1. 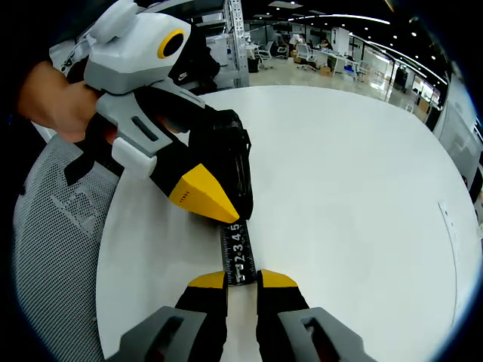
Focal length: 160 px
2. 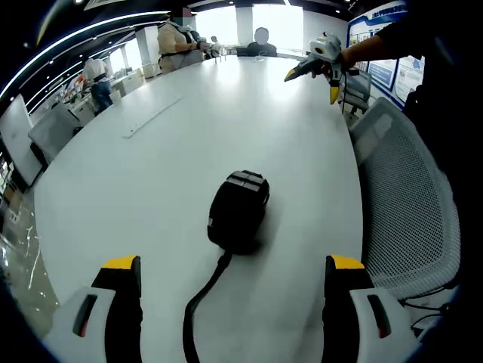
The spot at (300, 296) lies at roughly 15.1 centimetres from the camera.
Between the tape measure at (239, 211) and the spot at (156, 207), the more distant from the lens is the spot at (156, 207).
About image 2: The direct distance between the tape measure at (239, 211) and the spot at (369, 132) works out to 42.7 centimetres.
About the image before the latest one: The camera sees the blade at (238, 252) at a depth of 11.4 centimetres.
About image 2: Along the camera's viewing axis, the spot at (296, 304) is 14.5 centimetres out.
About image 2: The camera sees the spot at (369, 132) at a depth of 30.8 centimetres.
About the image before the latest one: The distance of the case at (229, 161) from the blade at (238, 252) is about 7.1 centimetres.
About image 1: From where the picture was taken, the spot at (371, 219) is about 13.3 centimetres away.
